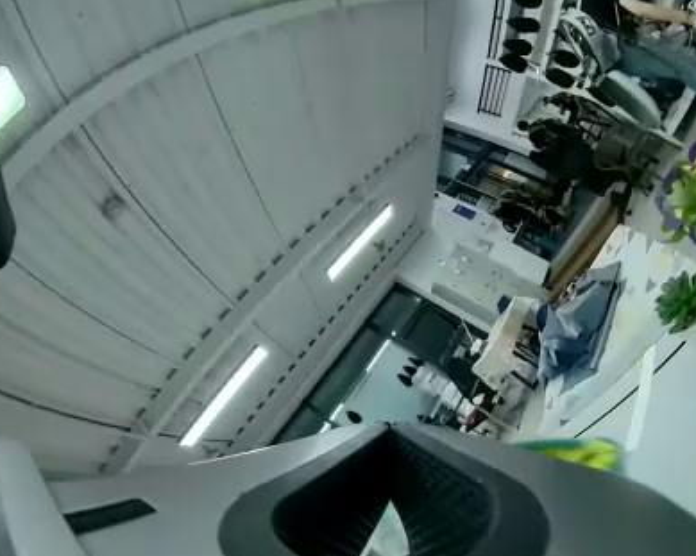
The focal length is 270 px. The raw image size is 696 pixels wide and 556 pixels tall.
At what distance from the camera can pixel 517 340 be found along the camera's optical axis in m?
2.340

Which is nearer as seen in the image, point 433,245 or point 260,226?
point 260,226

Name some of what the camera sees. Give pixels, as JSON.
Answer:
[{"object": "pouch", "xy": [571, 451]}]

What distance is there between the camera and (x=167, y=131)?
1.383 meters

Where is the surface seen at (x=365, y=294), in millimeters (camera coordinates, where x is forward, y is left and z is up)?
(4506, -293, -271)

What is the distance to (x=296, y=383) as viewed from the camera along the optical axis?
12.970 ft

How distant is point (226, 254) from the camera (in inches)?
86.64

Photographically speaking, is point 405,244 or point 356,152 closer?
point 356,152

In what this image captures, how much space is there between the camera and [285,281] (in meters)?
2.646

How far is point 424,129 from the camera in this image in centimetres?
354.3

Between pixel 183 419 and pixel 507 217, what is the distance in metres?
5.756

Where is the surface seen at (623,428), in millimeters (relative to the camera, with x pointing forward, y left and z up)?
(224, -377, -213)

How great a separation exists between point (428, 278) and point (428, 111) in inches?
99.88

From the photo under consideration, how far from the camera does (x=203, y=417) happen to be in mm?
2197

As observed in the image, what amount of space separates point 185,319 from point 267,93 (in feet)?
6.041

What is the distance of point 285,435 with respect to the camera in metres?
3.920

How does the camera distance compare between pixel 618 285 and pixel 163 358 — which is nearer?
pixel 618 285

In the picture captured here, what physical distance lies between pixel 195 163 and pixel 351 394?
368.7 centimetres
